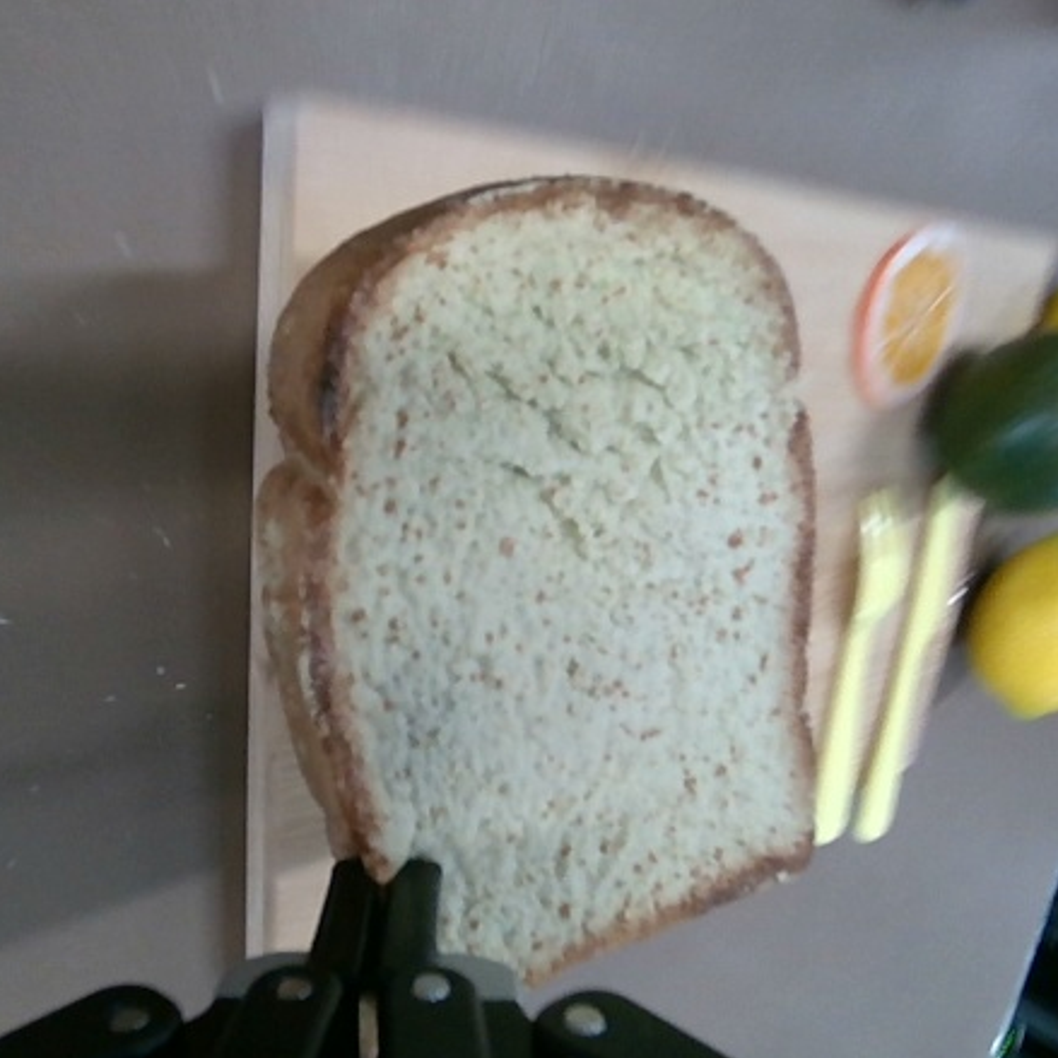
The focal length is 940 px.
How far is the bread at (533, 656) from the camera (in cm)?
16.0
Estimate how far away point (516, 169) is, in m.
0.217
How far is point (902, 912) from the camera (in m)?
0.526
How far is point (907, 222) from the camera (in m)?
0.305
